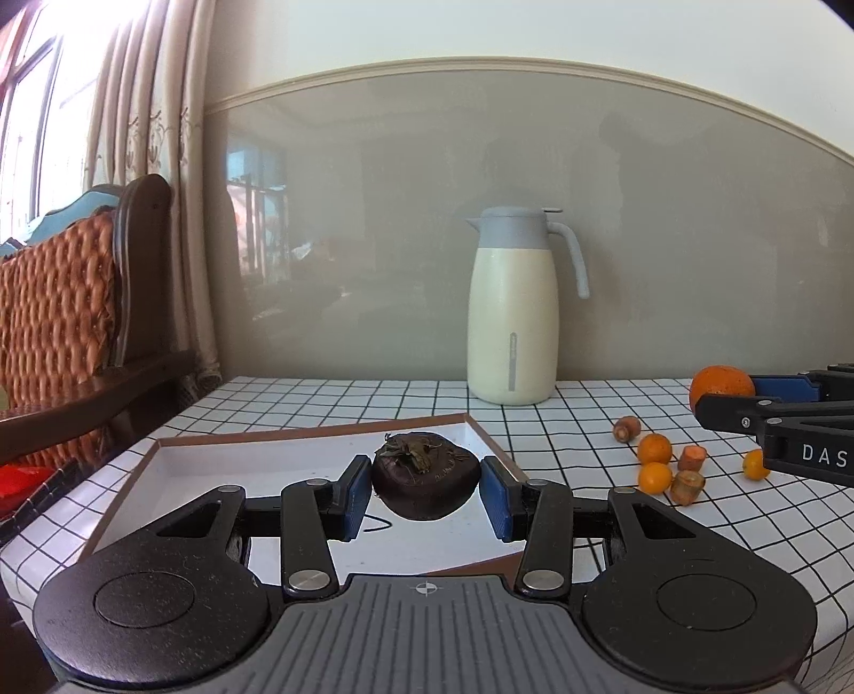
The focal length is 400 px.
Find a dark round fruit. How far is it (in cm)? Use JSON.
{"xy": [416, 495], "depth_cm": 13.1}
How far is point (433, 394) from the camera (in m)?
0.604
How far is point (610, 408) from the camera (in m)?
0.528
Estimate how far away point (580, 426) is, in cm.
47.9
